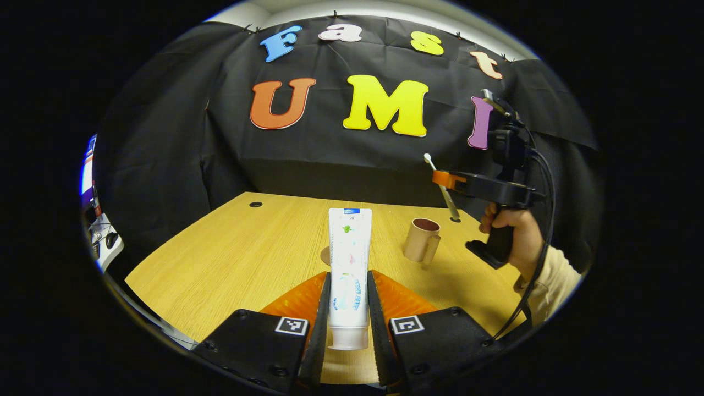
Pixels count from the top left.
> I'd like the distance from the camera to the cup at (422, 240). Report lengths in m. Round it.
Roughly 0.36 meters.
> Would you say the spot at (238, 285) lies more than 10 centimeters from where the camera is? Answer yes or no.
Yes
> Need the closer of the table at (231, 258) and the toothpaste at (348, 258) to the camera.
The toothpaste is closest.
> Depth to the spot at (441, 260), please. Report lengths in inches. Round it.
Around 15 inches.
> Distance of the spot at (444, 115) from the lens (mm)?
Looks like 610 millimeters.
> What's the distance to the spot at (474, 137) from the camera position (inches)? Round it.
Depth: 24 inches.
